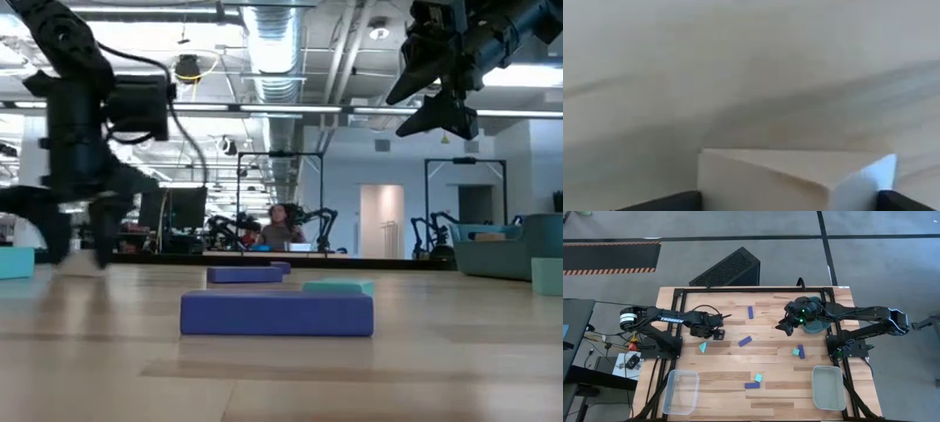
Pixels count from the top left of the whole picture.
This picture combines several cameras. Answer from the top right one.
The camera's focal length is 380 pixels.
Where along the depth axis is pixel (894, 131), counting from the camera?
It's roughly 11.5 cm from the lens.
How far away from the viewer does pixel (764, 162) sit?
It's 9.9 cm away.
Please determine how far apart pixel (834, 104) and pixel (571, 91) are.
7.1 cm
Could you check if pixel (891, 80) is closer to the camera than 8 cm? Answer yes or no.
No
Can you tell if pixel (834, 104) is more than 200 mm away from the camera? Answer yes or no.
No
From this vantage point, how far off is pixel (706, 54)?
That's 10.3 cm.
